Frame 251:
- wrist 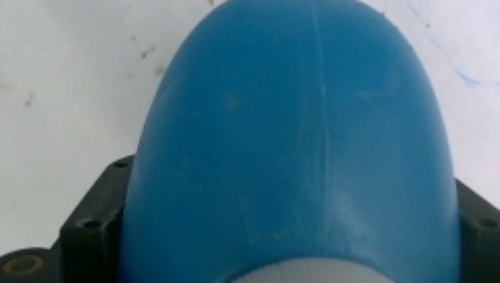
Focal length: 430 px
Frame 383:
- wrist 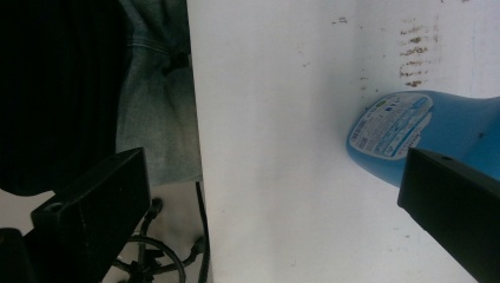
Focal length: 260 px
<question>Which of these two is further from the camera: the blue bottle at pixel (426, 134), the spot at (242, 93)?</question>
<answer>The spot at (242, 93)</answer>
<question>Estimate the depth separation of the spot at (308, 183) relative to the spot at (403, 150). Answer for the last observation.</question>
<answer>114 mm</answer>
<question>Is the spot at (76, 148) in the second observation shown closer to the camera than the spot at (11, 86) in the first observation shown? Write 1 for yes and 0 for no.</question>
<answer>0</answer>
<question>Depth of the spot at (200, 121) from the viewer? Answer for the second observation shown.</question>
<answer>287 mm</answer>
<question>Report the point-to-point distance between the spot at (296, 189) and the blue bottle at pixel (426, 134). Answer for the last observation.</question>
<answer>155 mm</answer>
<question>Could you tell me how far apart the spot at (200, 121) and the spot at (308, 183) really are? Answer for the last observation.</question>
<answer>142 mm</answer>
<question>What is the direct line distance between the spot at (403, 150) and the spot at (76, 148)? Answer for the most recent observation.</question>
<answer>357 mm</answer>
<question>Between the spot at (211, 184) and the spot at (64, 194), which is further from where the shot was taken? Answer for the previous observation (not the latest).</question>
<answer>The spot at (64, 194)</answer>
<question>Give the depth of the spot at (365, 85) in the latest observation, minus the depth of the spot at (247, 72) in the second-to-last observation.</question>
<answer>200 mm</answer>
